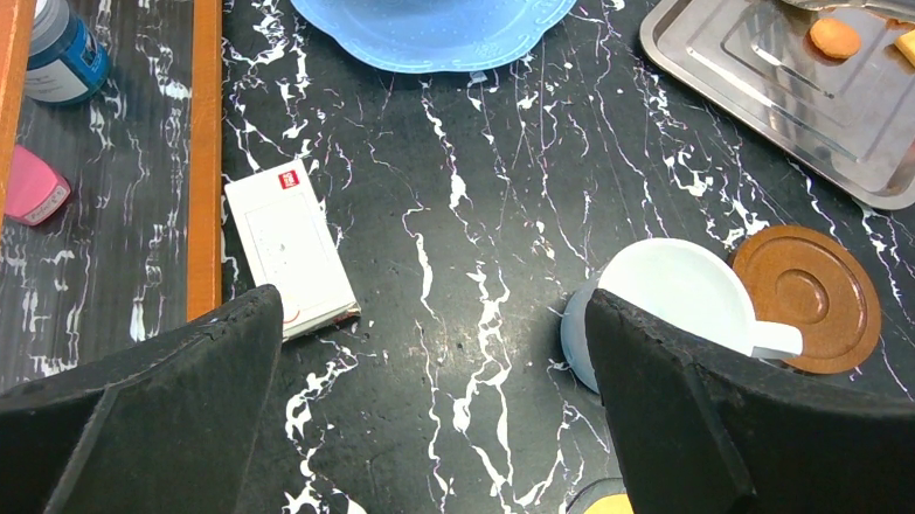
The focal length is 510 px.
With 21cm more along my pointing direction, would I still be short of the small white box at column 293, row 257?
Nope.
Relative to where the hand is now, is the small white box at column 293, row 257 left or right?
left
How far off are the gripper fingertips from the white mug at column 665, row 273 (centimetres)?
18.7
